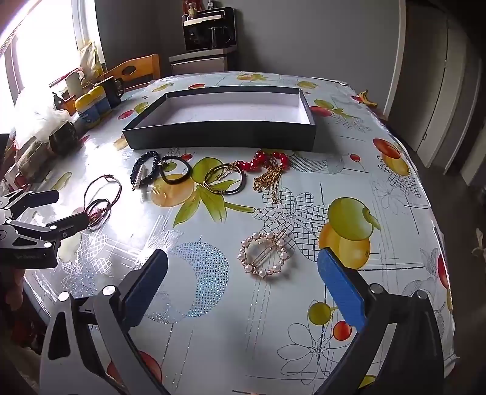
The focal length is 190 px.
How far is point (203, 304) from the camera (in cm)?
12.8
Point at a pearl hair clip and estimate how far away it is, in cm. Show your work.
Location: (275, 240)
Edges: (237, 258), (286, 250)
Apparent size = √((286 - 237)² + (258 - 250)²) = 50 px
Physical size ≈ 4.1 cm
Distance = focal length · physical size / apparent size = 190 · 4.1 / 50 = 15.6 cm
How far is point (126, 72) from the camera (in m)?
0.67
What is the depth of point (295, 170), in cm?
21.9
